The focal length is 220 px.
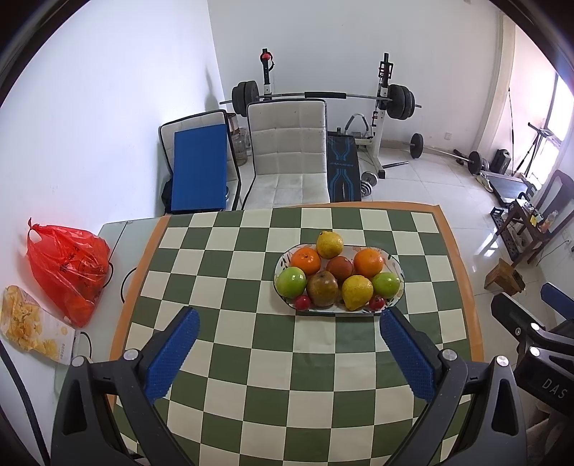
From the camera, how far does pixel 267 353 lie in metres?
0.380

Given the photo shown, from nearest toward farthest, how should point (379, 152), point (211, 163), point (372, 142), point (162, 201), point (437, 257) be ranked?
point (437, 257) < point (211, 163) < point (162, 201) < point (372, 142) < point (379, 152)

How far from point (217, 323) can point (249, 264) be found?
155 millimetres

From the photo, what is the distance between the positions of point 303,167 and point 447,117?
2085mm

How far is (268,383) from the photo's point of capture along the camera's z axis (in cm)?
34.4

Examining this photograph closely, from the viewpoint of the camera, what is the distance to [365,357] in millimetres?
360

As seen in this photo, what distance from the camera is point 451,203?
5.252 ft

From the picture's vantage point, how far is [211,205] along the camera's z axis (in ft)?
3.323

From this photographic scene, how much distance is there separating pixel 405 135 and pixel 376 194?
1063mm

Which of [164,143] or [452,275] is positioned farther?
[164,143]

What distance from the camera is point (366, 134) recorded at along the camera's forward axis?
1950 mm

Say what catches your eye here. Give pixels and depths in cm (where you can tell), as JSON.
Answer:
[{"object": "white chair", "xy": [288, 150], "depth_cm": 109.3}, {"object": "oval patterned plate", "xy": [394, 260], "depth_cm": 44.9}, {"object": "blue-padded chair", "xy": [169, 142], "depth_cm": 99.7}, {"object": "barbell rack", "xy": [323, 95], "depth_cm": 146.3}, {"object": "green-and-cream checkered table", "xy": [287, 358], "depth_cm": 37.2}, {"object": "red plastic bag", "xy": [67, 265]}]

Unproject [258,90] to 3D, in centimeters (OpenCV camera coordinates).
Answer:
(-27.2, -136.2, 160.6)

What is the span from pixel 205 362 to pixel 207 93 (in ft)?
6.332

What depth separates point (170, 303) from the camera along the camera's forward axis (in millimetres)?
451

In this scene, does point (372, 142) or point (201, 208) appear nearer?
point (201, 208)

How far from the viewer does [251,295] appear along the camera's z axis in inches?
17.92

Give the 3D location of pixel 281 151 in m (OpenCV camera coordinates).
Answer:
(-0.037, -0.492, 1.102)
